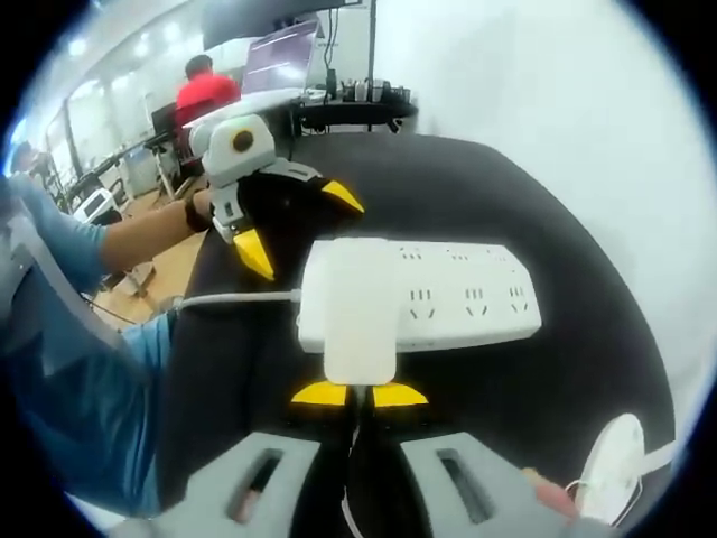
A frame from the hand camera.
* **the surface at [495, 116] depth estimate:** 20.8 in
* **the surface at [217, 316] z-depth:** 7.2 in
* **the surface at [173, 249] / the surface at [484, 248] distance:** 70.3 in
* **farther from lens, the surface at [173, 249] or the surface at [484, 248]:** The surface at [173, 249]
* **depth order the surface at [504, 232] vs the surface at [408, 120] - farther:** The surface at [408, 120]
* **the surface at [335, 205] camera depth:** 9.3 in
